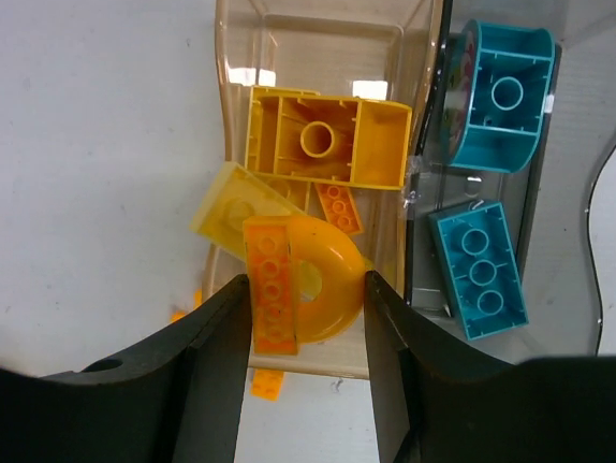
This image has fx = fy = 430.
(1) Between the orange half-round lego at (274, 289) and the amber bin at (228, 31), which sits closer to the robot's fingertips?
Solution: orange half-round lego
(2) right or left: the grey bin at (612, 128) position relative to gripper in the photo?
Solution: right
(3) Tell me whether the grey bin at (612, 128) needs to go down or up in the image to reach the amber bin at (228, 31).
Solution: up
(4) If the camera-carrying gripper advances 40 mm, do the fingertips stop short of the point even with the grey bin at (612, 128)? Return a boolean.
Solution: true
